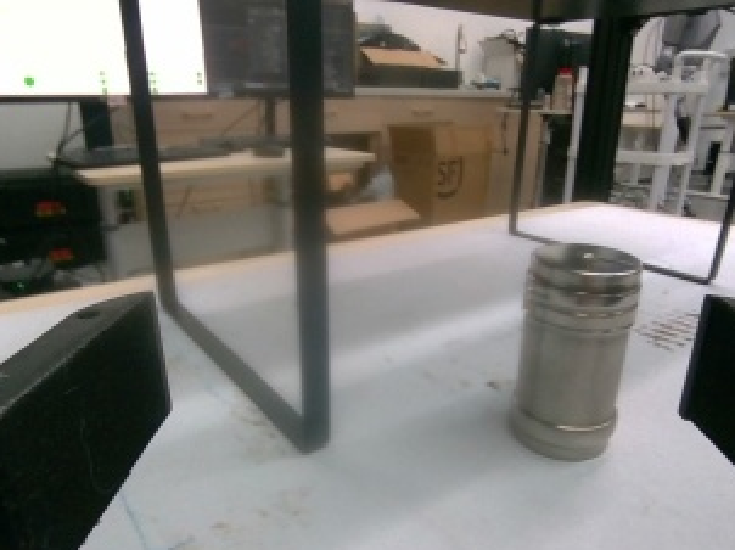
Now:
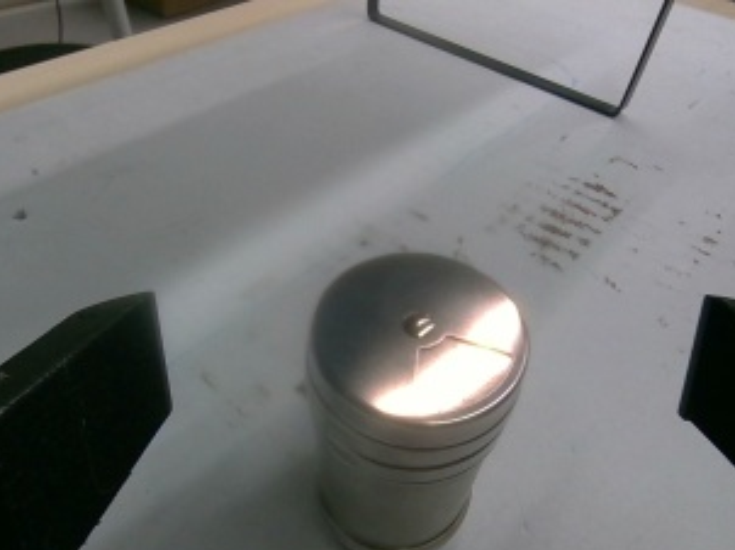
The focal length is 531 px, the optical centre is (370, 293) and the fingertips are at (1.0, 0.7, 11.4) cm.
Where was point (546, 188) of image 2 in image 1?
[655, 314]
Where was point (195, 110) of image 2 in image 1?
[398, 268]
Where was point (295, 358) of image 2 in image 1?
[483, 372]
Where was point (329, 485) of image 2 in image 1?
[529, 375]
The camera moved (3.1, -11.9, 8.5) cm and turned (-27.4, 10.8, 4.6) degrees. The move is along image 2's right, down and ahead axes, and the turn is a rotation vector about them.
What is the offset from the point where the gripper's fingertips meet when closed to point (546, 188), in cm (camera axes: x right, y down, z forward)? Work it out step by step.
Same point in image 1: (655, 314)
Lens distortion: small
Corrected for the turn = (655, 314) rotated by (27.4, -10.8, -4.6) degrees = (549, 32)
Shift in y = 32 - 188 = -156 px
Pixels from centre = 32 - 293 = -261 px
Depth = (focal length * move down - pixels from centre * move ahead) / shift = (531 * (-11.9) - (-261) * 8.5) / (-156) = (-6318.9 - (-2218.5)) / (-156) = -4100.4 / (-156) = 26.3 cm
Right of the camera = (x - centre x) * depth / focal length = (546 - 370) * 26.3 / 531 = 8.7 cm
Down from the camera = (y - centre y) * depth / focal length = (188 - 293) * 26.3 / 531 = -5.2 cm
Offset = (right, down, depth) - fingertips = (8.7, -5.2, 26.3) - (1.0, 0.7, 11.4) = (7.7, -5.9, 14.9) cm
Would the fingertips close on that exact spot? no
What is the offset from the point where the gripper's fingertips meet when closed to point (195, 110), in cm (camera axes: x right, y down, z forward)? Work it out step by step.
Same point in image 1: (398, 268)
Lens distortion: small
Corrected for the turn = (398, 268) rotated by (27.4, -10.8, -4.6) degrees = (278, -15)
Shift in y = -15 - 110 = -125 px
Pixels from centre = -15 - 293 = -308 px
Depth = (focal length * move down - pixels from centre * move ahead) / shift = (531 * (-11.9) - (-308) * 8.5) / (-125) = (-6318.9 - (-2618)) / (-125) = -3700.9 / (-125) = 29.6 cm
Right of the camera = (x - centre x) * depth / focal length = (195 - 370) * 29.6 / 531 = -9.8 cm
Down from the camera = (y - centre y) * depth / focal length = (110 - 293) * 29.6 / 531 = -10.2 cm
Offset = (right, down, depth) - fingertips = (-9.8, -10.2, 29.6) - (1.0, 0.7, 11.4) = (-10.8, -10.9, 18.2) cm
Would the fingertips close on that exact spot? no
